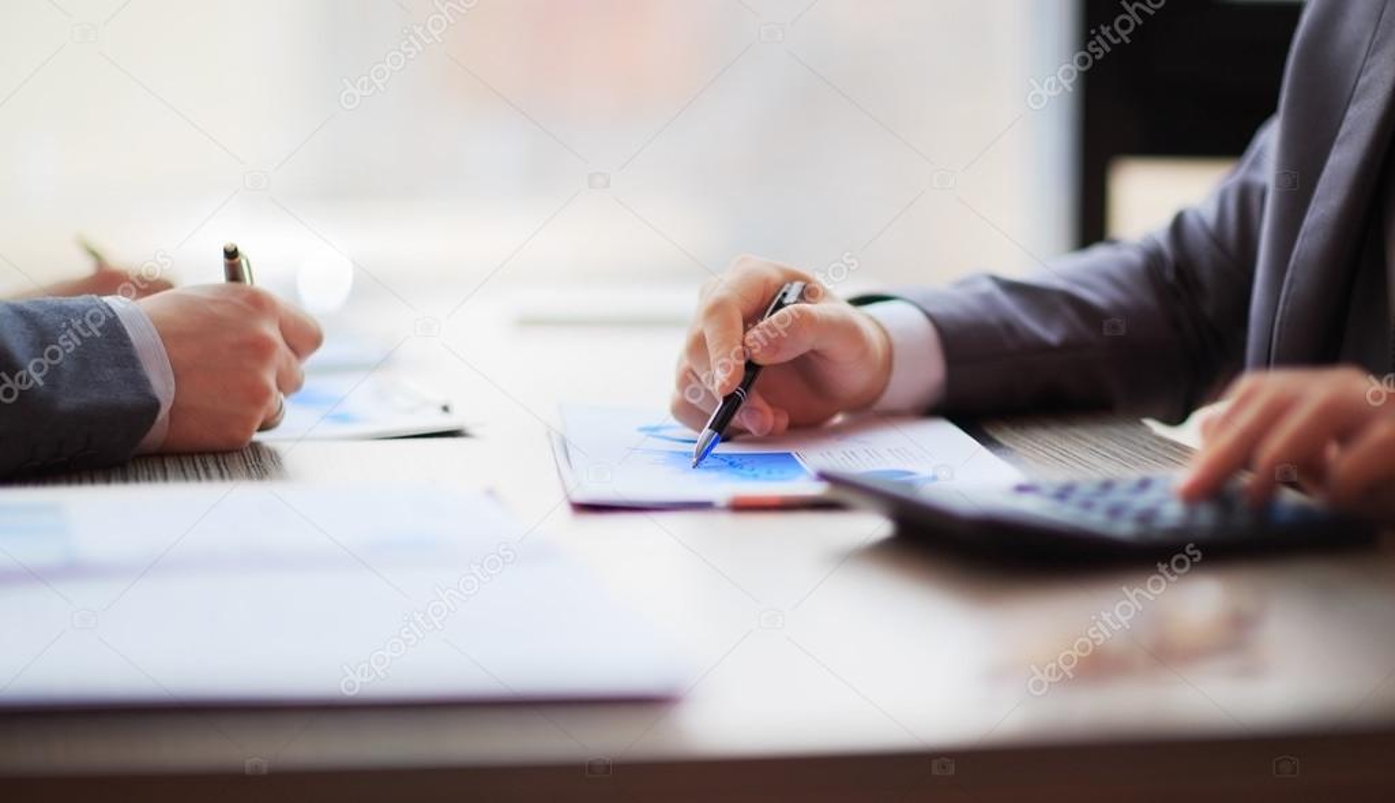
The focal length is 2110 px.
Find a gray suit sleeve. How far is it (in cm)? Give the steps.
Position in the image: (1112, 316)
Opposite edges: (944, 389), (1258, 248)
Apparent size = sqrt((1258 - 944)^2 + (389 - 248)^2) = 344 px
Physical size: about 19.8 cm
Distance from the camera = focal length * physical size / apparent size = 2110 * 19.8 / 344 = 121.4 cm
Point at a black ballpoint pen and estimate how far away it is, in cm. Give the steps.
Position in the image: (745, 385)
Opposite edges: (695, 466), (796, 282)
Apparent size = sqrt((796 - 695)^2 + (466 - 282)^2) = 210 px
Physical size: about 10.6 cm
Distance from the camera = focal length * physical size / apparent size = 2110 * 10.6 / 210 = 106.5 cm
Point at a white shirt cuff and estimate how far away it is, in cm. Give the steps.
Position in the image: (150, 363)
Opposite edges: (128, 299), (164, 445)
Apparent size = sqrt((164 - 128)^2 + (445 - 299)^2) = 150 px
Physical size: about 7.6 cm
Distance from the camera = focal length * physical size / apparent size = 2110 * 7.6 / 150 = 106.9 cm
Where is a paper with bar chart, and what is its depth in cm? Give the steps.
Position in the image: (755, 464)
Opposite edges: (559, 460), (1014, 468)
Apparent size = sqrt((1014 - 559)^2 + (468 - 460)^2) = 455 px
Physical size: about 22.7 cm
Distance from the camera = focal length * physical size / apparent size = 2110 * 22.7 / 455 = 105.3 cm
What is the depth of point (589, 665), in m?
0.76
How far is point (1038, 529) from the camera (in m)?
0.85
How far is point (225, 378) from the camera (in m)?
1.08
